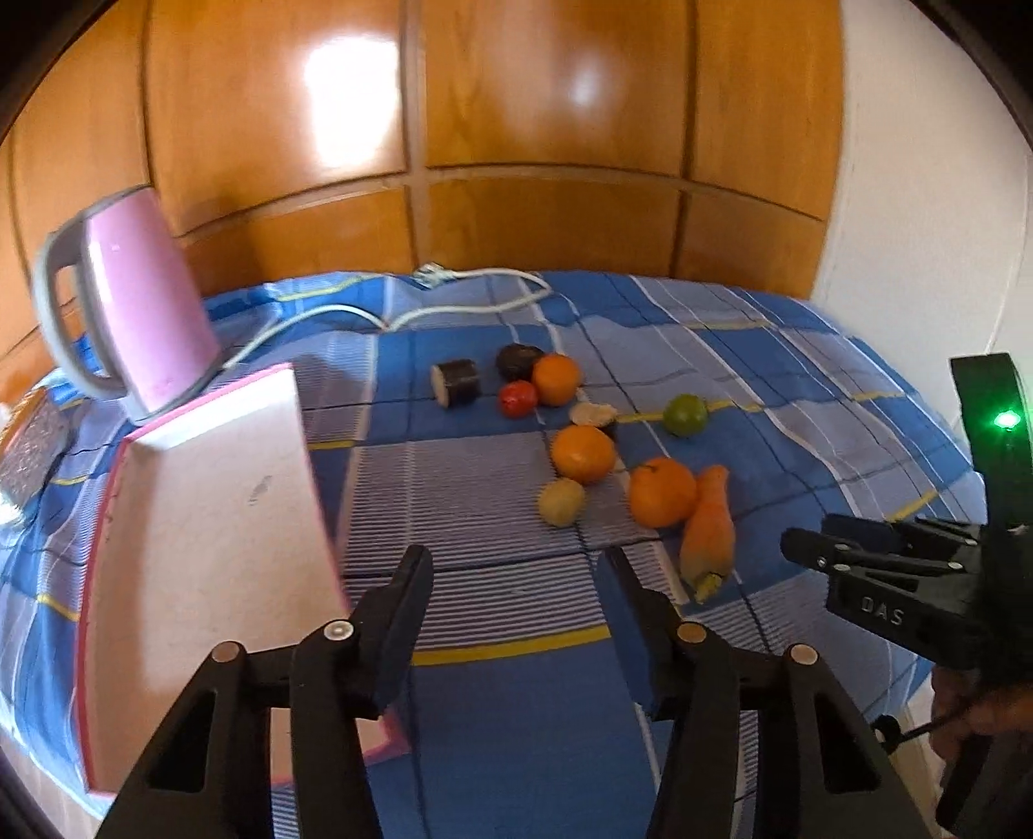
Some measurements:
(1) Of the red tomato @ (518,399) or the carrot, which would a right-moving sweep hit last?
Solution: the carrot
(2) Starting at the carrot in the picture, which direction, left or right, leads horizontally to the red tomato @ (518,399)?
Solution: left
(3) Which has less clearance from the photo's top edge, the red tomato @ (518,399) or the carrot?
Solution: the red tomato
